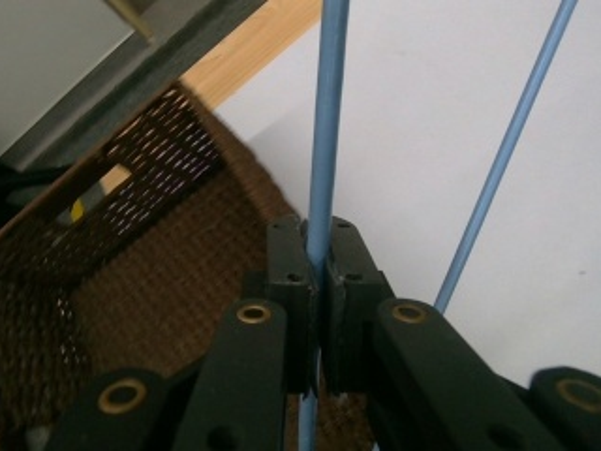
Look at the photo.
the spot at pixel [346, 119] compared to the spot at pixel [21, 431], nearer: The spot at pixel [21, 431]
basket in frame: Yes
